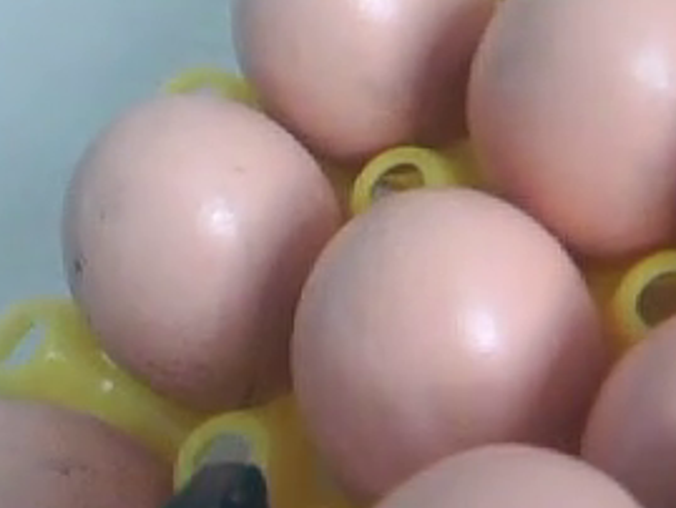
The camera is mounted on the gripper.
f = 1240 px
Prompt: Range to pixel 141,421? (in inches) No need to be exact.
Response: 8 inches

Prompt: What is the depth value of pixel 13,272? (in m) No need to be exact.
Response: 0.27 metres

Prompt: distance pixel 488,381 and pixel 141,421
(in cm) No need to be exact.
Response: 7 centimetres

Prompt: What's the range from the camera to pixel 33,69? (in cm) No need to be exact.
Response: 29 centimetres

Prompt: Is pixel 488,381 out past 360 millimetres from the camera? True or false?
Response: false

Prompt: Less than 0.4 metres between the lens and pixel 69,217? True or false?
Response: true

